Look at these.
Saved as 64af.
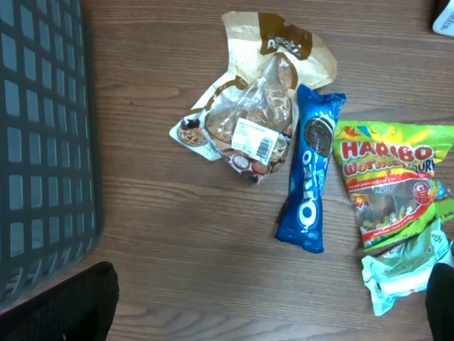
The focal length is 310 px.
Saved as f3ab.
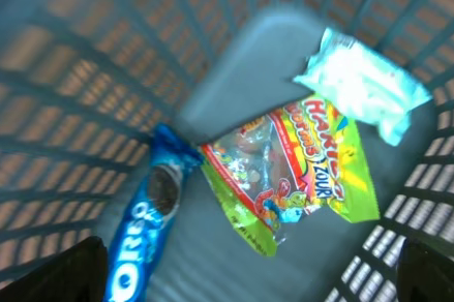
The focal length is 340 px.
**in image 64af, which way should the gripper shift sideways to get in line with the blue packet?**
right

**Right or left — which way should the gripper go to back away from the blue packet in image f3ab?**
right

